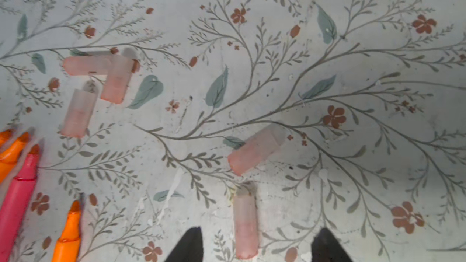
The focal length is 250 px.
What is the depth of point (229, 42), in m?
0.199
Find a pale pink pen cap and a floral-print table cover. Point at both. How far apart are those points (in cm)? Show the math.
Pale pink pen cap: pixel (122, 64), depth ≈ 19.8 cm
Floral-print table cover: pixel (405, 22), depth ≈ 18.1 cm
Gap across the image ≈ 21.8 cm
Depth gap = 19.8 − 18.1 = 1.7 cm
Total distance = √(gap across the image² + depth gap²) = √(21.8² + 1.7²) = 21.9 cm
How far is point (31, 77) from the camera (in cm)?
22.3
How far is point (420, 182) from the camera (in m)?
0.163
